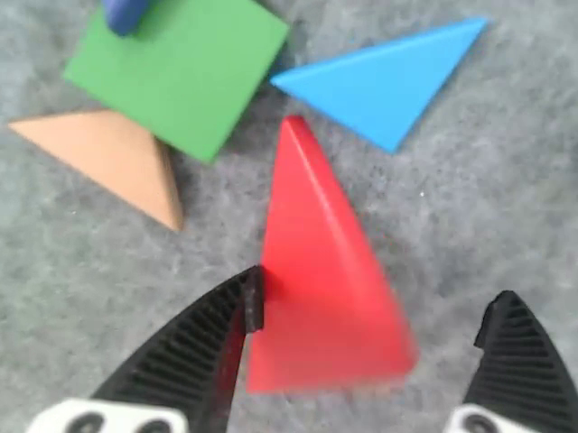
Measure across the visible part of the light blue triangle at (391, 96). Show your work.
True size ≈ 2.1 cm
Opposite edges: (377, 46), (403, 138)
Apparent size = sqrt((403 - 377)^2 + (138 - 46)^2) = 96 px
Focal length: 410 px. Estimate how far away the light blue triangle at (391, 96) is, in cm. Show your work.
Distance = focal length * true size / apparent size = 410 * 2.1 / 96 = 9.0 cm
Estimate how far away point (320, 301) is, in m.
0.11
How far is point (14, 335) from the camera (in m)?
0.13
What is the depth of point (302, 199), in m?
0.10
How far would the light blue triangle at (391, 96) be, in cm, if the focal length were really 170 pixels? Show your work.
Distance = focal length * true size / apparent size = 170 * 2.1 / 96 = 3.7 cm
